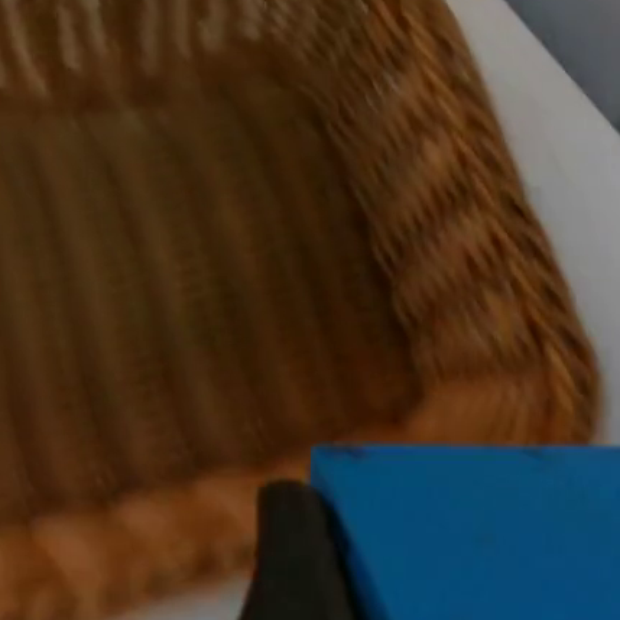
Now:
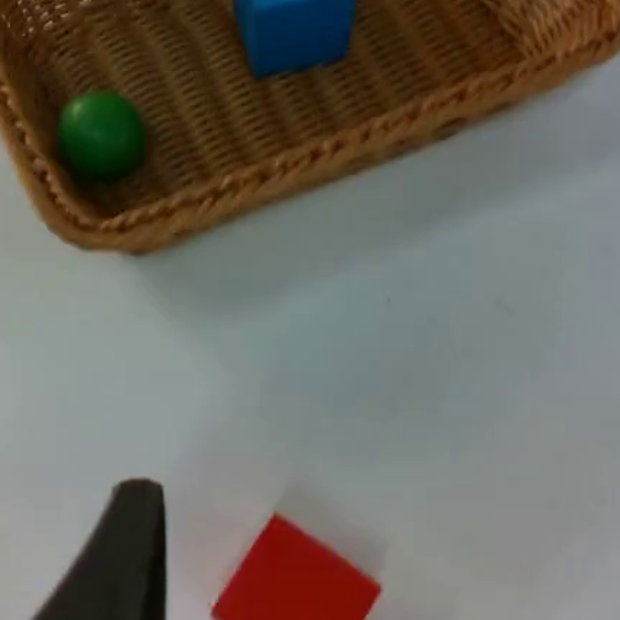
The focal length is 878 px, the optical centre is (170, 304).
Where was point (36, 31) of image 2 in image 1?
out of view
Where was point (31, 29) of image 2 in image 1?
out of view
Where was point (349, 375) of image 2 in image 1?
out of view
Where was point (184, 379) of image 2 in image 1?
out of view
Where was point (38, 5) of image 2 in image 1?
out of view
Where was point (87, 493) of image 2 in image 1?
out of view
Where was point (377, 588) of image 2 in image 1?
out of view
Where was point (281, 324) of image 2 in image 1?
out of view
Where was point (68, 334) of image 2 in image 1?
out of view
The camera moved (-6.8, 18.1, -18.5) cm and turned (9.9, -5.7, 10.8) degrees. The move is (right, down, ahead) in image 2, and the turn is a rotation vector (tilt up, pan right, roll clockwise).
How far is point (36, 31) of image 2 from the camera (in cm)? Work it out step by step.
Same point in image 1: out of view, so can't triangulate
Depth by eye ≈ 48.2 cm
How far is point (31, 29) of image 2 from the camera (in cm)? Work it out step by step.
Same point in image 1: out of view, so can't triangulate
Depth by eye ≈ 48.0 cm
